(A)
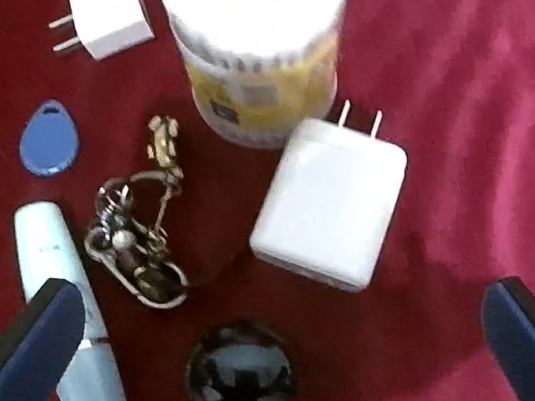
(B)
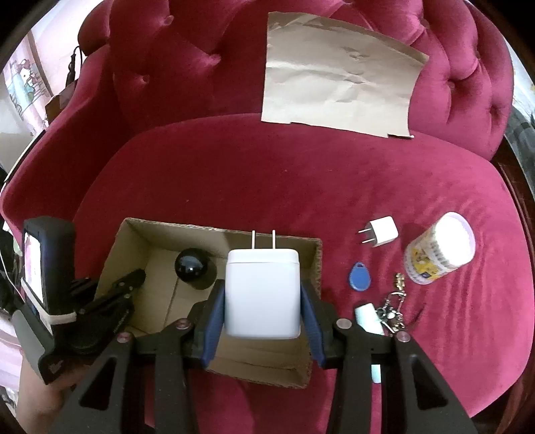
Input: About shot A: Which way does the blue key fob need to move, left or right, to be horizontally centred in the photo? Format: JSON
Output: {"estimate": "right"}
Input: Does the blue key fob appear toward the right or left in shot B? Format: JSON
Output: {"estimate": "right"}
